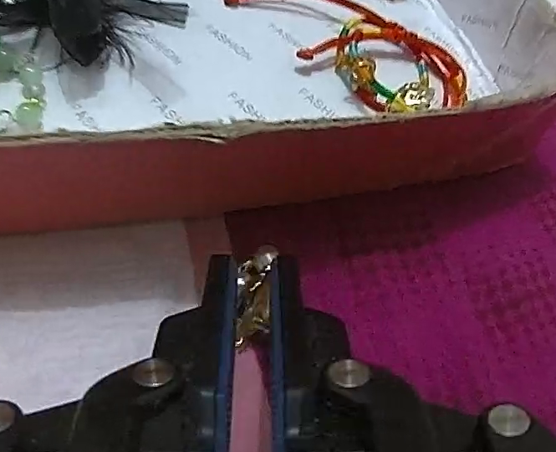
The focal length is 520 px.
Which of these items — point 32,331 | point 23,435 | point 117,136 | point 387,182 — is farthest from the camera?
point 387,182

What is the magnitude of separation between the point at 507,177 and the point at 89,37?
159mm

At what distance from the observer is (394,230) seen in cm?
15.8

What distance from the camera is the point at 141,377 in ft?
0.26

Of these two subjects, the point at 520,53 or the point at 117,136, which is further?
the point at 520,53

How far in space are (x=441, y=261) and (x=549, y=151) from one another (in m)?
0.09

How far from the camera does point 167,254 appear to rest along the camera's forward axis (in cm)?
13.6

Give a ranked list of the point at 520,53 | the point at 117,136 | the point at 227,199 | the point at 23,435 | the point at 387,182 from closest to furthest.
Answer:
the point at 23,435, the point at 117,136, the point at 227,199, the point at 387,182, the point at 520,53

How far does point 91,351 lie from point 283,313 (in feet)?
0.17

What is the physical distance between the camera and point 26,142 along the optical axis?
8.8cm

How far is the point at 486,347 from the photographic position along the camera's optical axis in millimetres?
145

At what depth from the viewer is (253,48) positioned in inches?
7.11

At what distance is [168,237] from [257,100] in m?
0.06

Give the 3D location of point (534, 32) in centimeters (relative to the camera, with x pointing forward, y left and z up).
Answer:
(18.3, -10.8, 7.6)

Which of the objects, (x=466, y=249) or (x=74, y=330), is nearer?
(x=74, y=330)

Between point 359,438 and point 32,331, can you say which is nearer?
point 359,438

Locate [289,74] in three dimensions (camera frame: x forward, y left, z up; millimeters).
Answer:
(178, -4, 54)

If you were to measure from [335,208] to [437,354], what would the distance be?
0.177ft

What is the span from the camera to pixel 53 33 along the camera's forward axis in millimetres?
149

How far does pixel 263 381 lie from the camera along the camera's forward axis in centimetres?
12.5

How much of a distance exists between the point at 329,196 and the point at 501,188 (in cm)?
7.3

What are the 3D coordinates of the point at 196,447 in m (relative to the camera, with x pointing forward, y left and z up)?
(0.071, 0.011, -0.033)

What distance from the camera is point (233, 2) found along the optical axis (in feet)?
0.62
